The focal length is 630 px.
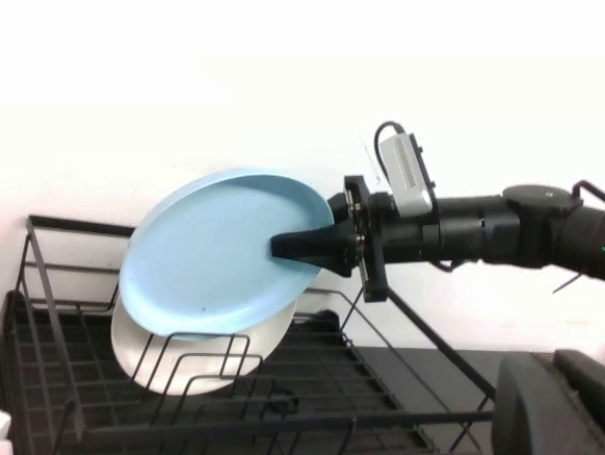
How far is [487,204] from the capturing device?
56.3cm

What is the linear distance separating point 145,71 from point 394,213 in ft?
0.90

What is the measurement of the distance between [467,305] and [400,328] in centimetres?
12.9

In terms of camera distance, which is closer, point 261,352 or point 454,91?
point 261,352

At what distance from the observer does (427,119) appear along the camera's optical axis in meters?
0.77

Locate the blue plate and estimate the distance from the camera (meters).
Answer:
(217, 253), 0.565 meters

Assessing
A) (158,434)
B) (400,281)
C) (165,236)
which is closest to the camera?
(158,434)

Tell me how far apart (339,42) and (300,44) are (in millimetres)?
44

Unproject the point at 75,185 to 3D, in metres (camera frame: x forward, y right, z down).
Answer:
(0.630, -0.226, -0.041)

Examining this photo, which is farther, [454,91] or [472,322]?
[472,322]

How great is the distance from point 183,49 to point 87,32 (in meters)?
0.09

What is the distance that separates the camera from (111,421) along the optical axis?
564mm

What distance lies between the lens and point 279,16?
2.075 feet

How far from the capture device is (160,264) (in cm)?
54.2

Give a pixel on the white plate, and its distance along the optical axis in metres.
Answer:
(151, 358), 0.599 metres

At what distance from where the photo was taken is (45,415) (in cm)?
53.1

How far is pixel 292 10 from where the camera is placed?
25.02 inches

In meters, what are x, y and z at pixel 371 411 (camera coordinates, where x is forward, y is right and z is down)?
(0.743, 0.082, 0.219)

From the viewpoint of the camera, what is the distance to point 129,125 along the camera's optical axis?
0.62 m
